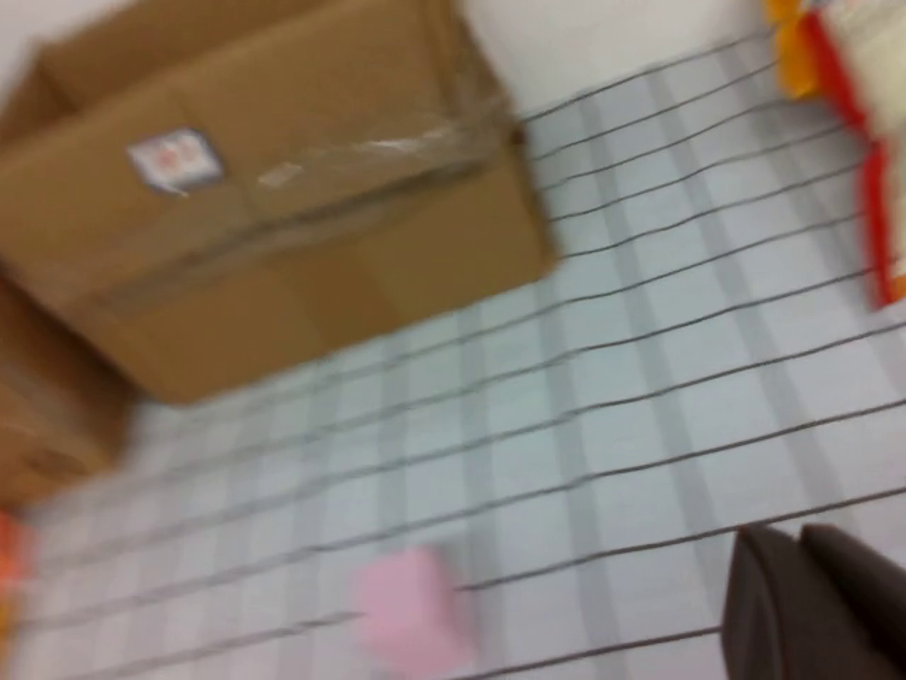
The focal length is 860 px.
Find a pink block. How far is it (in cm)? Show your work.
Position in the image: (412, 611)
Edges: (360, 634), (455, 603)
Span in the image = √((455 − 360)² + (634 − 603)²) = 100 px
Physical span ≈ 4.3 cm
Depth = focal length × physical span / span in the image = 860 × 4.3 / 100 = 37.0 cm
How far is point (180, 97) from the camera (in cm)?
39.9
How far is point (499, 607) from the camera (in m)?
0.370
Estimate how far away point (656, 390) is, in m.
0.413
